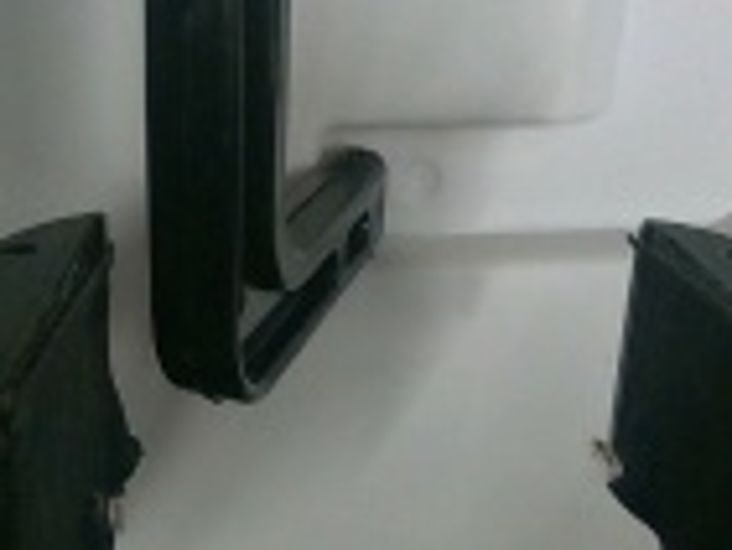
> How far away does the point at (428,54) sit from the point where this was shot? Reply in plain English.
Relative to the camera, the point at (428,54) sits at a depth of 14.5 cm.
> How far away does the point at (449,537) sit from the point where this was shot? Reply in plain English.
Relative to the camera, the point at (449,537) sits at a depth of 16.0 cm.
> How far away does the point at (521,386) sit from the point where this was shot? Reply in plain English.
Relative to the camera, the point at (521,386) sits at a depth of 15.6 cm.
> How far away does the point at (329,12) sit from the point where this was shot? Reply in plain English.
Relative to the camera, the point at (329,12) sits at a depth of 13.9 cm.
